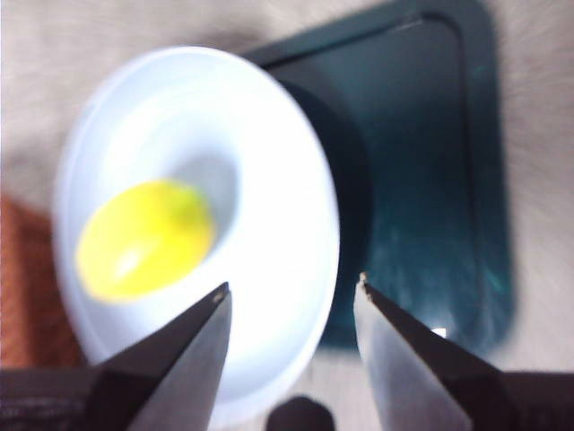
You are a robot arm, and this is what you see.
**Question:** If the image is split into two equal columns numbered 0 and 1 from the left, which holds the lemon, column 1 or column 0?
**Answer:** column 0

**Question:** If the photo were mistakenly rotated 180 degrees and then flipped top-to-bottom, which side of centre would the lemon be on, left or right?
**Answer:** right

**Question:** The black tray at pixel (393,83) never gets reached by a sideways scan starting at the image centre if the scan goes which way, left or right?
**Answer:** left

